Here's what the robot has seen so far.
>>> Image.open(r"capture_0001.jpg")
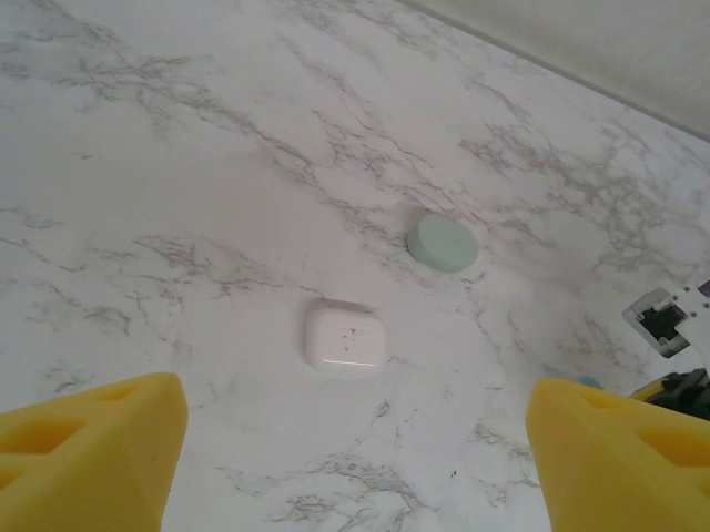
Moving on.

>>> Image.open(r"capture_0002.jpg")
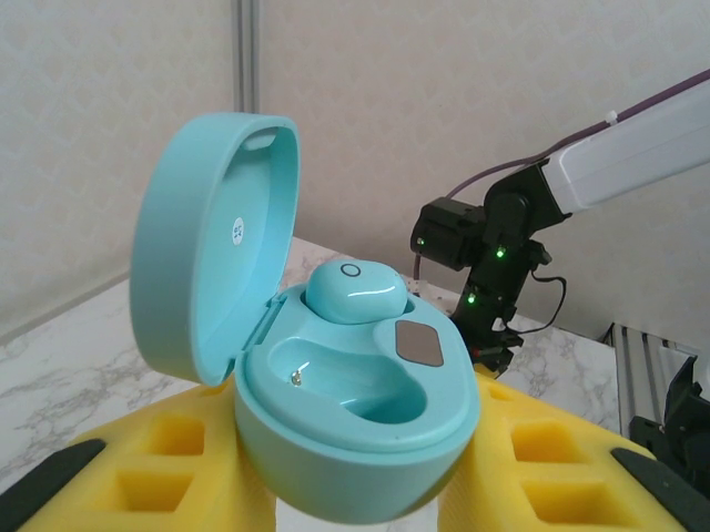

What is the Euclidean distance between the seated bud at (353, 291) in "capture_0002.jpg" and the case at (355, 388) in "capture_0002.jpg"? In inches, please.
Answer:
Approximately 0.8 in
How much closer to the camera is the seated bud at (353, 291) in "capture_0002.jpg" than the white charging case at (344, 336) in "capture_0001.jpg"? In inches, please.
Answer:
8.0 in
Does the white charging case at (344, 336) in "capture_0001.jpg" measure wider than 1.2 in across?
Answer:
Yes
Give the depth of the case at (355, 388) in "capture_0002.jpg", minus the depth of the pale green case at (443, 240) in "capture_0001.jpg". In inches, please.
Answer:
-10.8 in
